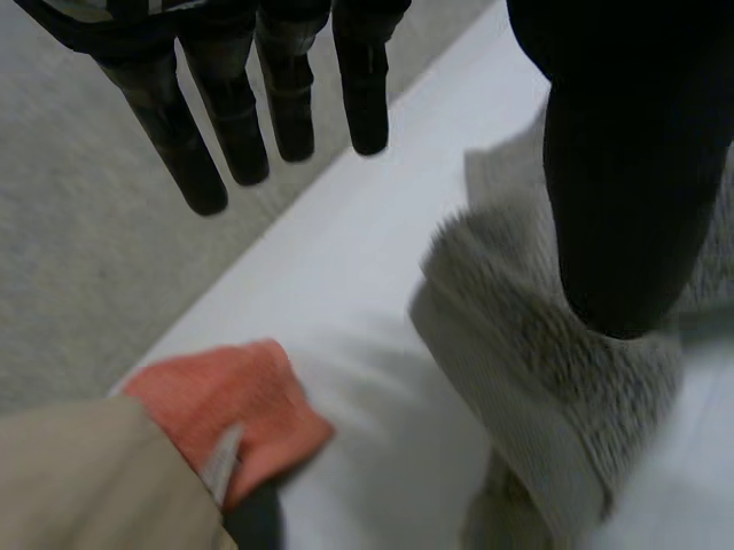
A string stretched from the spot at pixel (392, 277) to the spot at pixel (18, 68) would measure 46.2 centimeters.
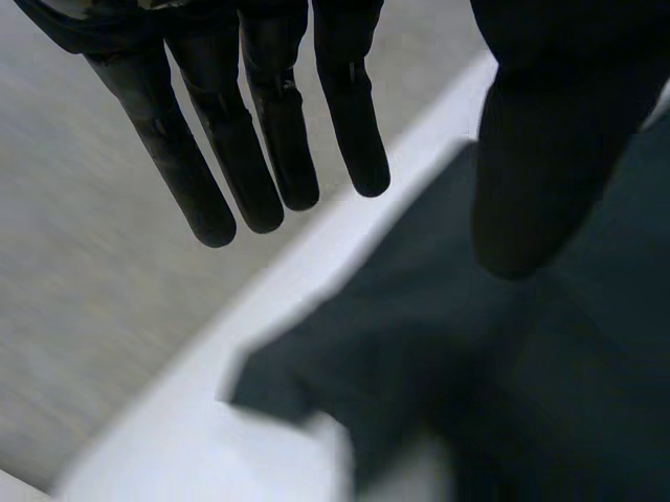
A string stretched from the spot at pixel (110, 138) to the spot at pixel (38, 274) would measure 23.0 centimeters.
